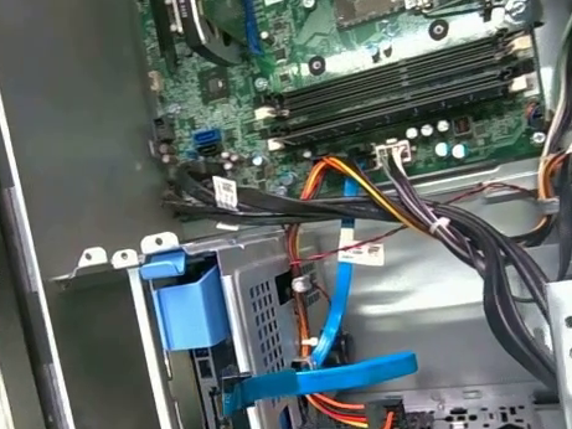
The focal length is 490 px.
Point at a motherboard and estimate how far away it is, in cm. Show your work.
Location: (289, 62)
Edge pixels: (149, 76), (537, 76)
Apparent size = 537 - 149 = 388 px
True size ≈ 24.6 cm
Distance from the camera = focal length × true size / apparent size = 490 × 24.6 / 388 = 31.1 cm
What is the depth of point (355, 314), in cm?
33.8
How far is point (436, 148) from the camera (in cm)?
28.5
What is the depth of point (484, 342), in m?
0.31
